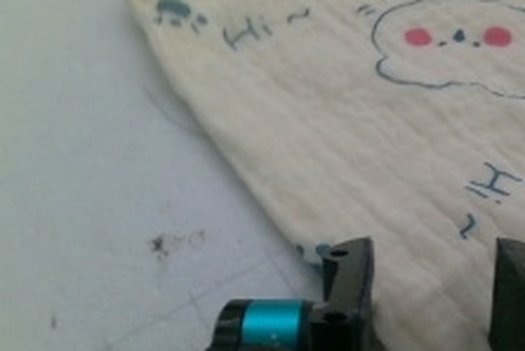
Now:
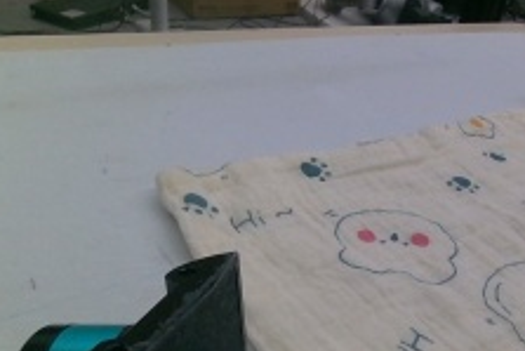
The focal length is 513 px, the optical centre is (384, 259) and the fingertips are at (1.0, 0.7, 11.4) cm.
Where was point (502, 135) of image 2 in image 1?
out of view
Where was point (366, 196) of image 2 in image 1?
out of view
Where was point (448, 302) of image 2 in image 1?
out of view
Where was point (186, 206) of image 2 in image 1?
[159, 17]
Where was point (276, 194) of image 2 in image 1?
out of view
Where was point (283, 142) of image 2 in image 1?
out of view
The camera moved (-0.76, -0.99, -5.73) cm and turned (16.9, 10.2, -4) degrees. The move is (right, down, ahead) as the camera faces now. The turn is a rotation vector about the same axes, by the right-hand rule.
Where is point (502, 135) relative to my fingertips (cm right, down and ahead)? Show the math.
Same point in image 1: out of view, so can't triangulate
Depth ≈ 34.1 cm
Right of the camera = (x - centre x) · depth / focal length = (502 - 384) · 34.1 / 513 = 7.8 cm
Down from the camera = (y - centre y) · depth / focal length = (135 - 259) · 34.1 / 513 = -8.2 cm
Offset = (right, down, depth) - fingertips = (7.8, -8.2, 34.1) - (1.0, 0.7, 11.4) = (6.8, -8.9, 22.7) cm
Between the fingers? no
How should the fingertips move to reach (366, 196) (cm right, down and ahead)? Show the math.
Same point in image 1: out of view, so can't triangulate
Depth ≈ 25.3 cm
Right of the camera = (x - centre x) · depth / focal length = (366 - 384) · 25.3 / 513 = -0.9 cm
Down from the camera = (y - centre y) · depth / focal length = (196 - 259) · 25.3 / 513 = -3.1 cm
Offset = (right, down, depth) - fingertips = (-0.9, -3.1, 25.3) - (1.0, 0.7, 11.4) = (-1.9, -3.8, 13.9) cm
Between the fingers? no
